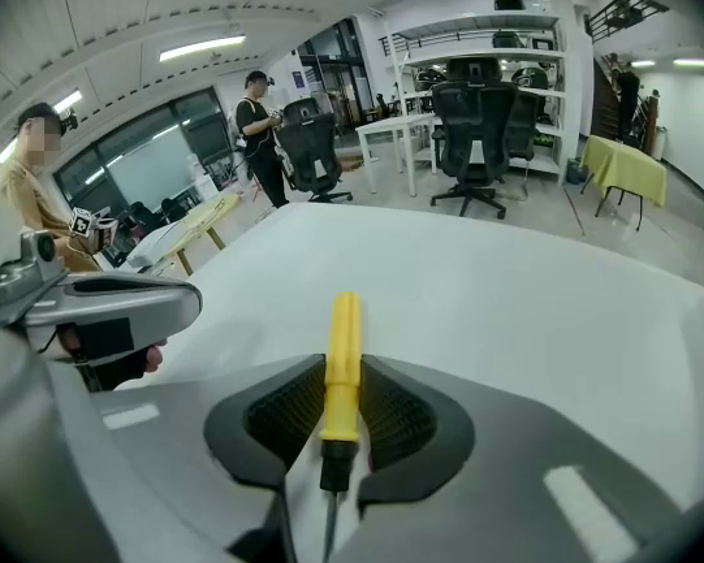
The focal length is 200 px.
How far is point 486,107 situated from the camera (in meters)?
0.76

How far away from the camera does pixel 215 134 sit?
2961 millimetres

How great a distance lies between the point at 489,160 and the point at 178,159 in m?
5.05

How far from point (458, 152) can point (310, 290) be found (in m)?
1.50

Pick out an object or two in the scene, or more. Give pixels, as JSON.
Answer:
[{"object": "yellow-handled screwdriver", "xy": [342, 366]}]

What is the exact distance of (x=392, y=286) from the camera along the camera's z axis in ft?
0.55

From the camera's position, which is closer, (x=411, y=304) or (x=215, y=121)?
(x=411, y=304)

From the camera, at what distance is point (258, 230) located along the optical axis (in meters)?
0.31

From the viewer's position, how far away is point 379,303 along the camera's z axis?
15.9cm

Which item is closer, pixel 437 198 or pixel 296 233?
pixel 296 233

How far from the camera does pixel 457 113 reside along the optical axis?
0.88 metres

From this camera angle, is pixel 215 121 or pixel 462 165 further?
pixel 215 121

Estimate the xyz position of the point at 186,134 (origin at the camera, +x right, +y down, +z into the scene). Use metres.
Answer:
(-3.383, -2.935, 2.590)

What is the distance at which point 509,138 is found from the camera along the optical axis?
116.1cm

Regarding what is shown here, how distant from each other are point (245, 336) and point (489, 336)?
0.652 feet

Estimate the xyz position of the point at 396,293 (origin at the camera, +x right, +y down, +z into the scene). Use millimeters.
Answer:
(37, 10, 161)

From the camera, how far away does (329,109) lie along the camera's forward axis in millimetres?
4228

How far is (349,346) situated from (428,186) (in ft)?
7.81
